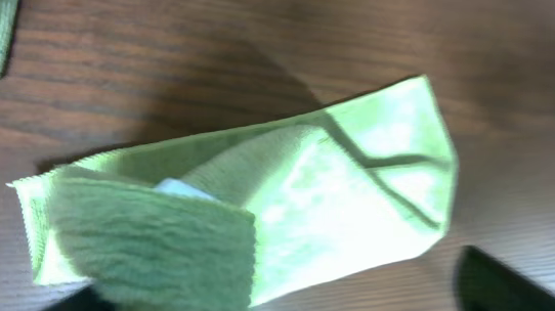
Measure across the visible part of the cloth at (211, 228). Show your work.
Physical size ≈ 31.1 cm
Edge pixels: (34, 272), (455, 170)
Size in the image = √((455 − 34)² + (272 − 170)²) = 433 px
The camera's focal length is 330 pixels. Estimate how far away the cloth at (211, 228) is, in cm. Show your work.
Depth = focal length × physical size / size in the image = 330 × 31.1 / 433 = 23.7 cm
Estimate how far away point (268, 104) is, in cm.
24.4
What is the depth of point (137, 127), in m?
0.22
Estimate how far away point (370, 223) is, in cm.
24.9
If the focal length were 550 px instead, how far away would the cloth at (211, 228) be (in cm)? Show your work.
Depth = focal length × physical size / size in the image = 550 × 31.1 / 433 = 39.5 cm
